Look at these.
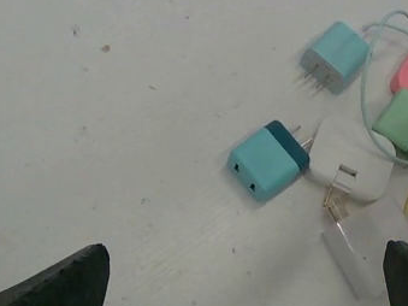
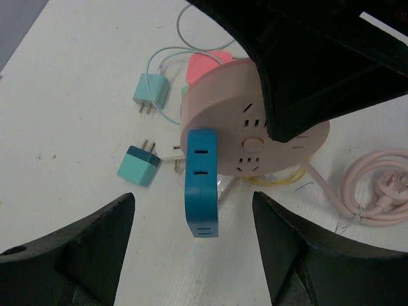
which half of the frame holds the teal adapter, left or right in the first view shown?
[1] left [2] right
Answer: [2]
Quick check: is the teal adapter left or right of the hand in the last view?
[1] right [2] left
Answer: [2]
